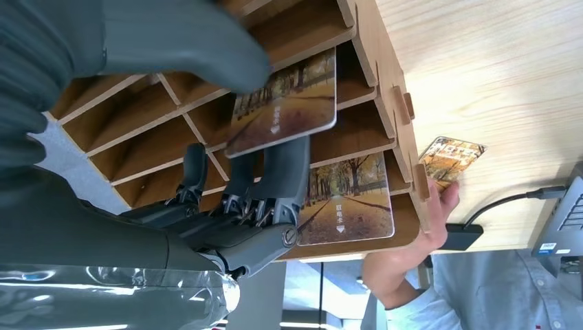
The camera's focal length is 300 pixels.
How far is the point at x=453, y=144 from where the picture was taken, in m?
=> 0.270 metres
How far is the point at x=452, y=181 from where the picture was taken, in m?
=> 0.309 metres
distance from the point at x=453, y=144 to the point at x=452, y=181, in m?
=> 0.057 metres
